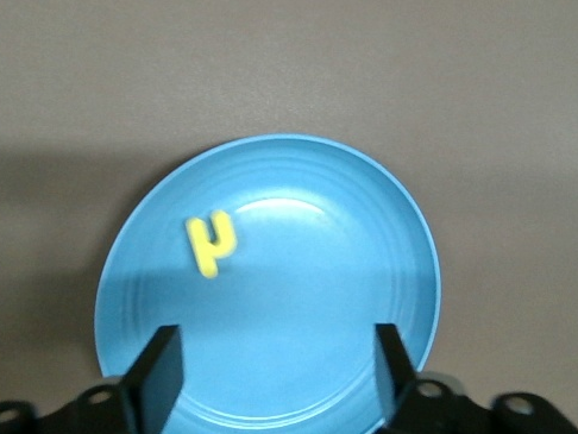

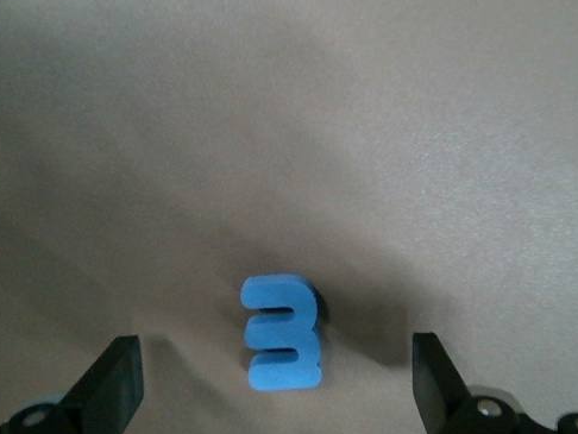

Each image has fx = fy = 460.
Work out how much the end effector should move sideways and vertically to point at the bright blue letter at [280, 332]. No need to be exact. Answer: right by 0 centimeters, up by 1 centimeter
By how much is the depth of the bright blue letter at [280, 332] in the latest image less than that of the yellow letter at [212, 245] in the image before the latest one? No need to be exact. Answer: 11 centimeters
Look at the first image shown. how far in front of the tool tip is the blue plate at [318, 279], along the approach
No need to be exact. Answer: approximately 12 centimeters
